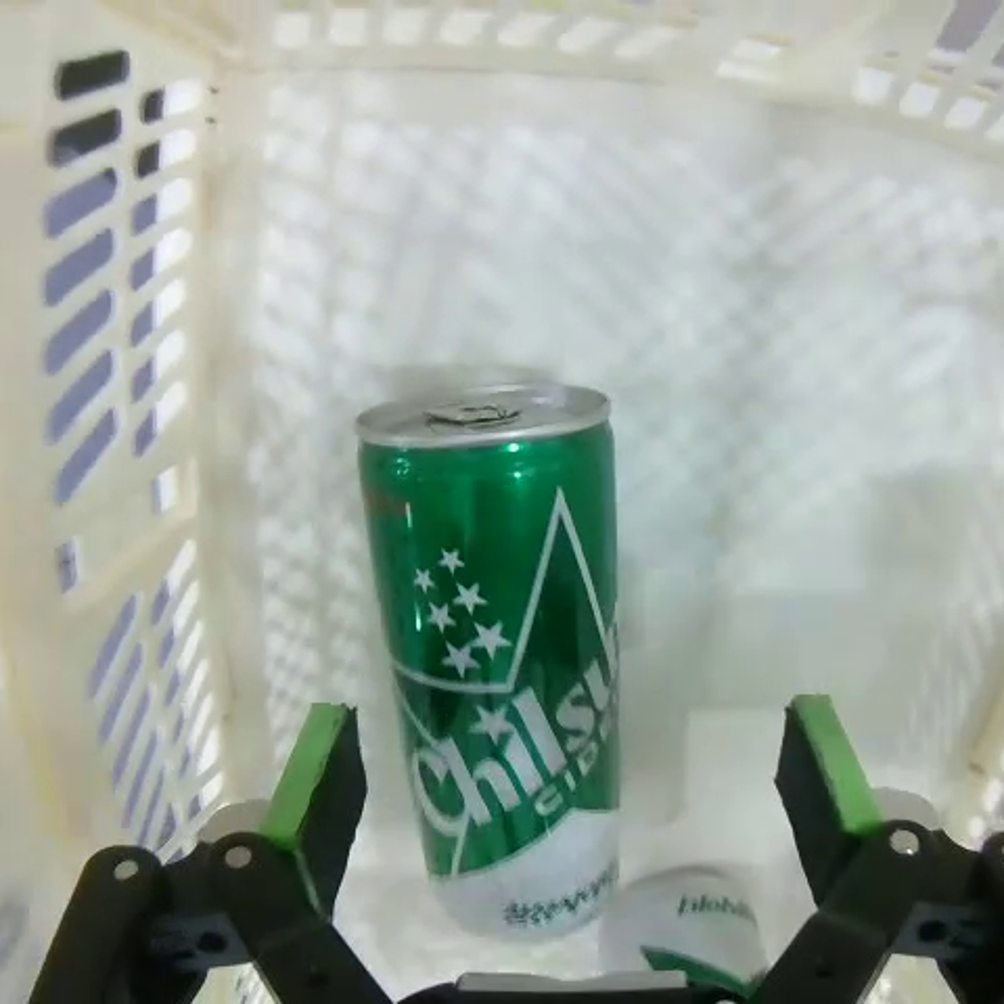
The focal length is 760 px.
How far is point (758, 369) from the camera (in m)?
0.171
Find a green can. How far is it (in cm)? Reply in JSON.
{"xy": [486, 480], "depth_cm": 12.7}
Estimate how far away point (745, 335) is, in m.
0.168
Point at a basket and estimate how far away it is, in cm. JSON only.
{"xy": [862, 252], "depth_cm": 16.0}
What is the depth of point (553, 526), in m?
0.131
